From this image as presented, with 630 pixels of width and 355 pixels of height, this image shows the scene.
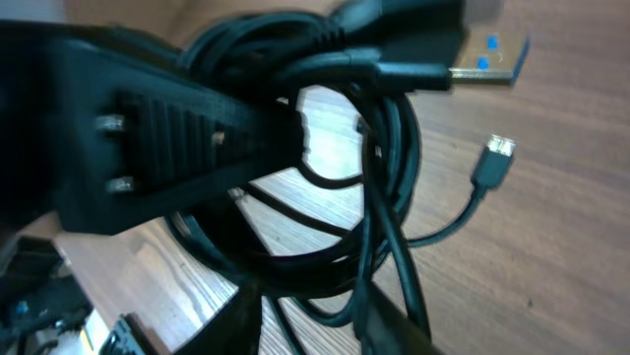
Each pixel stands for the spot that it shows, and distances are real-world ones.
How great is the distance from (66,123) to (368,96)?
3.69 inches

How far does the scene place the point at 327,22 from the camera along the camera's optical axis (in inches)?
3.87

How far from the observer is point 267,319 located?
1.477 feet

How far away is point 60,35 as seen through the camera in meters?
0.09

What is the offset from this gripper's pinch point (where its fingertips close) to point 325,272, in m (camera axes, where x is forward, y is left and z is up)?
(0.035, -0.006, -0.004)

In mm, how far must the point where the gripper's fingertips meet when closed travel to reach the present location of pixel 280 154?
50

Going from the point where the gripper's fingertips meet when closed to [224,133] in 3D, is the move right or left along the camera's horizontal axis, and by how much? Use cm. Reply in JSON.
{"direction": "left", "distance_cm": 2.9}

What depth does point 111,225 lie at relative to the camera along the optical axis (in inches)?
4.23

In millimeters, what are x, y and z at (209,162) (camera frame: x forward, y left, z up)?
(111, 36, 5)

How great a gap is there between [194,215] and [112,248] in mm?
683

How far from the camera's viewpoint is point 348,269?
12.7 cm

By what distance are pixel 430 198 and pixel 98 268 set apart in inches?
27.19

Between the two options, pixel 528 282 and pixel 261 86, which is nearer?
pixel 261 86

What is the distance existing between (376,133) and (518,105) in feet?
1.12

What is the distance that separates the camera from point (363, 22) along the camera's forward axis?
0.09m

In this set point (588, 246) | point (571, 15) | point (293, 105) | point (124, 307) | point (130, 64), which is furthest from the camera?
point (124, 307)

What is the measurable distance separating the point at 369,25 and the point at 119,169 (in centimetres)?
8.9

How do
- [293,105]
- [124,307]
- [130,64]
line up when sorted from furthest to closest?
1. [124,307]
2. [293,105]
3. [130,64]

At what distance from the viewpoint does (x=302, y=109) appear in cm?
53.2

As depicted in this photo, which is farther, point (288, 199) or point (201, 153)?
point (288, 199)

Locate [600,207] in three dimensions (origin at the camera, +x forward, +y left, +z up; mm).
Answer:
(310, -283, -30)

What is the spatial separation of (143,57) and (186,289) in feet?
1.72

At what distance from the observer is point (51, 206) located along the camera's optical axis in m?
0.10

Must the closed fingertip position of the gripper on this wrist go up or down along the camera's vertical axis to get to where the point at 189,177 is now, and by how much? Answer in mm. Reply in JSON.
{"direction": "up", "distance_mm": 34}

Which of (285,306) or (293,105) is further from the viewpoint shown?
(285,306)

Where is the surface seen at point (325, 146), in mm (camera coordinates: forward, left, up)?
(489, -21, 46)

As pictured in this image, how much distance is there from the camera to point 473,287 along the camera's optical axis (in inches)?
13.42
